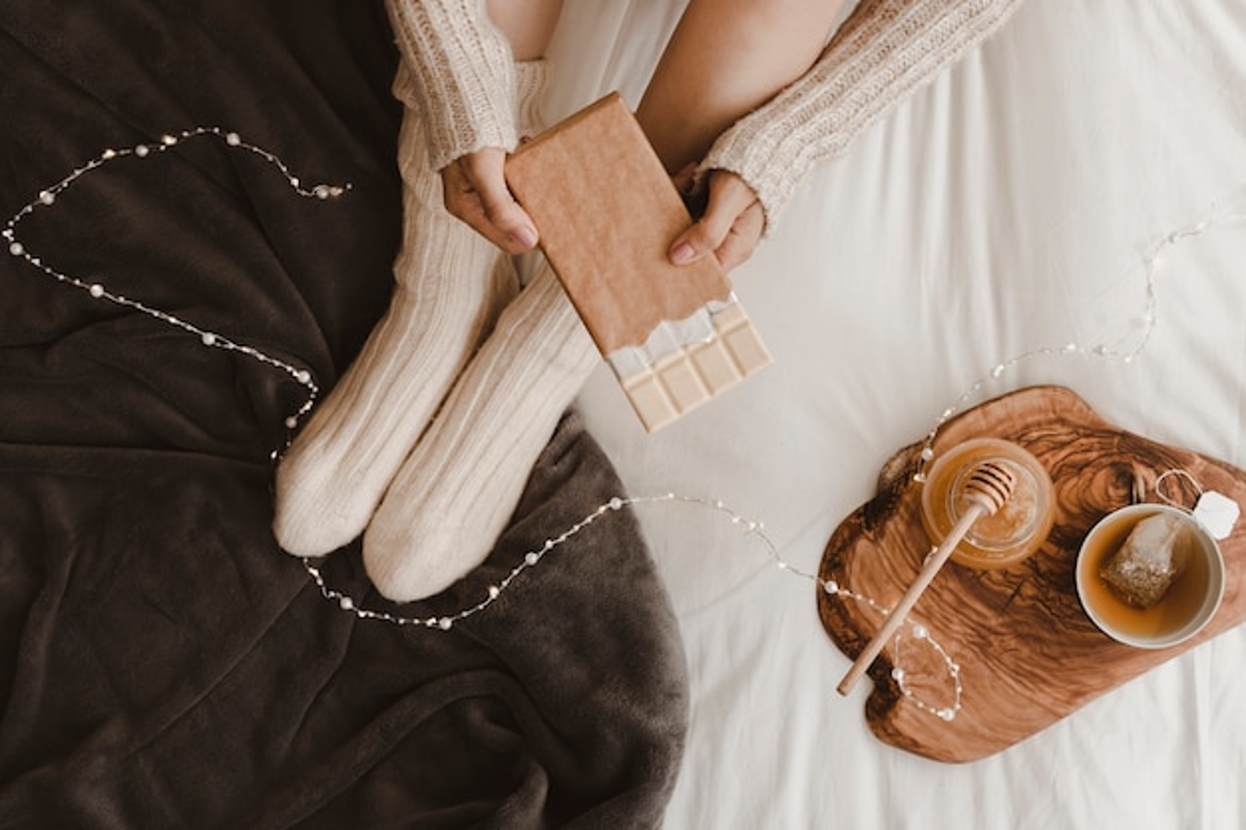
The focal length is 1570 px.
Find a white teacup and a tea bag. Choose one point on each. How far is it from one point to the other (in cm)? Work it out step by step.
White teacup: at (1173, 604), depth ≈ 89.5 cm
Tea bag: at (1147, 560), depth ≈ 88.9 cm
Offset in the image plane ≈ 3.1 cm
Depth offset = 89.5 − 88.9 = 0.6 cm
Distance = √(offset in the image plane² + depth offset²) = √(3.1² + 0.6²) = 3.2 cm
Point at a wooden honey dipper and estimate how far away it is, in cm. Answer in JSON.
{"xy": [980, 506], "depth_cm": 87.7}
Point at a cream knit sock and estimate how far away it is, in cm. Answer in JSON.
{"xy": [397, 353], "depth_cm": 98.8}
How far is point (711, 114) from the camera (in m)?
0.89
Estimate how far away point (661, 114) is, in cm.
90.2
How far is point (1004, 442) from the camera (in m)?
0.94
